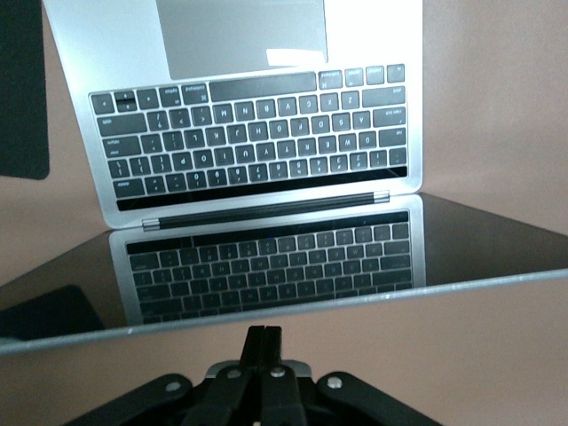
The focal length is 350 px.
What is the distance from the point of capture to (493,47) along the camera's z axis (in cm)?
30.9

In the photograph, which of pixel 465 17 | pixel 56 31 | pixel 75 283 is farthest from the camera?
pixel 465 17

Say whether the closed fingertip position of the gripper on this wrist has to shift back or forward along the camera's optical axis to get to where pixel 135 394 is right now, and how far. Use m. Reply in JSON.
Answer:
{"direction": "back", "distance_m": 0.059}

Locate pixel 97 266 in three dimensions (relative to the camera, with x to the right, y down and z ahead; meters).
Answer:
(-0.138, 0.036, 0.248)

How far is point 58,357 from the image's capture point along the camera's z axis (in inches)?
13.99

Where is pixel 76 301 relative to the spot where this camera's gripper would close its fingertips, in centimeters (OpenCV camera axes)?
(-11.0, -1.4, 3.0)

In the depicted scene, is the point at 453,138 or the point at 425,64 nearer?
the point at 425,64

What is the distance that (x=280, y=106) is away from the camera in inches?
11.87

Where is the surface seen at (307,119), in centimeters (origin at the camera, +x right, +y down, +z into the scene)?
(1.9, -8.7, 30.8)

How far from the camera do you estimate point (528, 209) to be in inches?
14.01

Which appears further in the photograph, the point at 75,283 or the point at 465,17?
the point at 465,17

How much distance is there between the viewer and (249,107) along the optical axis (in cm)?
30.0

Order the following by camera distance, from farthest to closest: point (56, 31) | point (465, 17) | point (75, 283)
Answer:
point (465, 17) > point (56, 31) > point (75, 283)

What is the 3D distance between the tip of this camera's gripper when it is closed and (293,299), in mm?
33

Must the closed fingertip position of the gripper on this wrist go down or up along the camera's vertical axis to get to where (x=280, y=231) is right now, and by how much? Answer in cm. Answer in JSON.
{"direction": "up", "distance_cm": 5.0}

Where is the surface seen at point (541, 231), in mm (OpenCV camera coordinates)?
(158, 9, 211)

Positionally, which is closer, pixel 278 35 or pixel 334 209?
pixel 278 35

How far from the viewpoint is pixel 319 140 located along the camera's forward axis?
313mm

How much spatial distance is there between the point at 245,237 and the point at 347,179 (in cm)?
11.3

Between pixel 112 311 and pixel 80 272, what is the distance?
0.074 metres

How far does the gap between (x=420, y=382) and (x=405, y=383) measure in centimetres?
1.8

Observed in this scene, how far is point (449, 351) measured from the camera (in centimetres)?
39.7

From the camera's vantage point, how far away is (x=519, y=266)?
0.549 ft

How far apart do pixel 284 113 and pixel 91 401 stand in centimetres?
36.9

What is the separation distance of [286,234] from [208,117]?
12.3 cm

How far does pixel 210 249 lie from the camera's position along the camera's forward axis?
266 millimetres

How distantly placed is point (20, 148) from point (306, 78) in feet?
0.843
